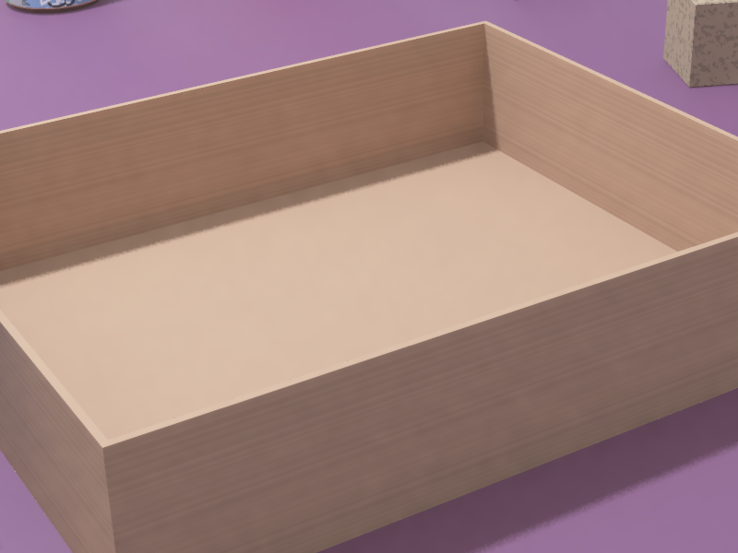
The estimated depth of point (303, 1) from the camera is 98.6 cm.
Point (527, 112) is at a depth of 73.1 cm.
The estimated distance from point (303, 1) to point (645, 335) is 51.4 cm.
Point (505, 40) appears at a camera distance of 73.1 cm.
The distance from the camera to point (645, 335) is 53.1 cm.
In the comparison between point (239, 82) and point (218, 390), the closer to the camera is point (218, 390).
